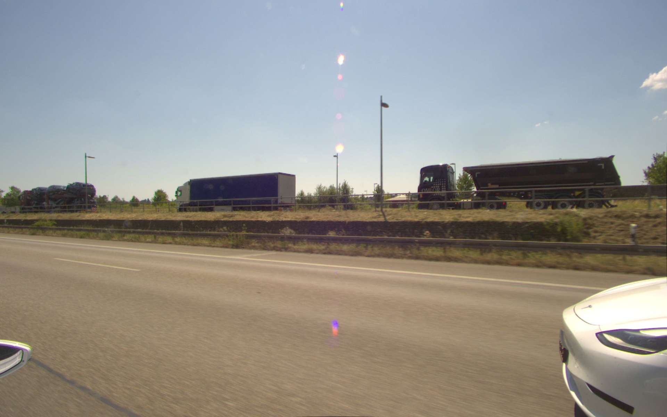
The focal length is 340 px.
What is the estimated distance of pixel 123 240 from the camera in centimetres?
2393

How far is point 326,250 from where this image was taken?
598 inches

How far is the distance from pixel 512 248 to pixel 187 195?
1461 inches

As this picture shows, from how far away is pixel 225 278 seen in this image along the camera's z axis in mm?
8855

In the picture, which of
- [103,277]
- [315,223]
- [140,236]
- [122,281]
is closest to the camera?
[122,281]

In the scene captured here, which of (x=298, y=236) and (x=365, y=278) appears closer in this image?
(x=365, y=278)

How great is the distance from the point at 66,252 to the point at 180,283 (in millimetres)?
11528

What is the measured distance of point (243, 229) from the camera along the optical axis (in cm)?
2237

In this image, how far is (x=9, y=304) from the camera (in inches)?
239

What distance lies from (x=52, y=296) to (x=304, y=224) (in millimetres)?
13547

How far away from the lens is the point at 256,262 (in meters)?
12.5

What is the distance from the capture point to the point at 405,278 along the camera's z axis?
905 cm

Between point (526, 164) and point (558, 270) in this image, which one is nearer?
point (558, 270)

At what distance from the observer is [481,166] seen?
22.9 m

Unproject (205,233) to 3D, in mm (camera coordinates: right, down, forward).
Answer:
(-7502, 1039, 19999)

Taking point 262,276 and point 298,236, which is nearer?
point 262,276

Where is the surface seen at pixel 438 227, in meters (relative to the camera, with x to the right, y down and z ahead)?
(4.78, 0.54, 15.63)

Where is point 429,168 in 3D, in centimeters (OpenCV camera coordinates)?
(683, -318, 2427)

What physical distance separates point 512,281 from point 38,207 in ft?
211

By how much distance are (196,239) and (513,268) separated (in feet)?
59.6

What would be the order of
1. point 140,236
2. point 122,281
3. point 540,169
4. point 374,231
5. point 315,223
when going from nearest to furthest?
point 122,281, point 374,231, point 315,223, point 540,169, point 140,236

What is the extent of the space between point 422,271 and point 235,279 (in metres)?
5.30

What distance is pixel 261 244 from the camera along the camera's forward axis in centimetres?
1759
